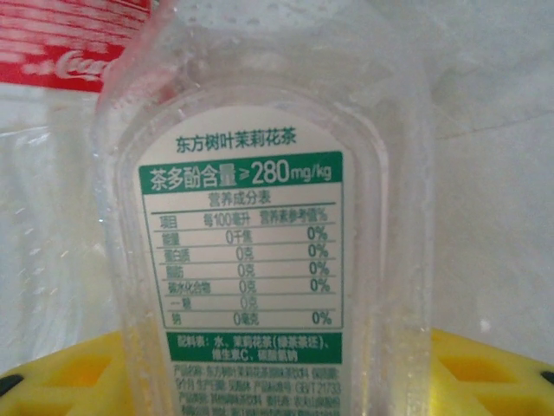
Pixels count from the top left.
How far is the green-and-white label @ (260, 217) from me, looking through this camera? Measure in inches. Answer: 2 in
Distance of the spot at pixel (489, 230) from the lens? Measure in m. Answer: 0.11 m
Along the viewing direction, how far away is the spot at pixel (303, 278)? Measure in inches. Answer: 2 in
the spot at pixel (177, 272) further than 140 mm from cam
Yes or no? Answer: no
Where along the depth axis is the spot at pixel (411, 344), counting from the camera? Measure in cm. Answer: 8 cm
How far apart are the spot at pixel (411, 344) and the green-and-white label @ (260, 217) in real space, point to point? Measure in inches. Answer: 2 in
